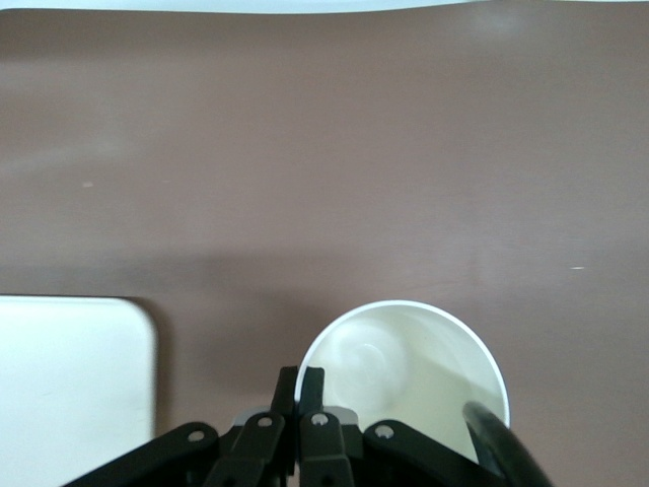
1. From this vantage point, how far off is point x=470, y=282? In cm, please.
approx. 29.2 cm
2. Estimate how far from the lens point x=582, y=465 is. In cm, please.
approx. 28.1 cm
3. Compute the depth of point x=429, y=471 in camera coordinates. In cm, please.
approx. 9.3 cm
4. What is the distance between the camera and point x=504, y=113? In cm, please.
approx. 29.8 cm
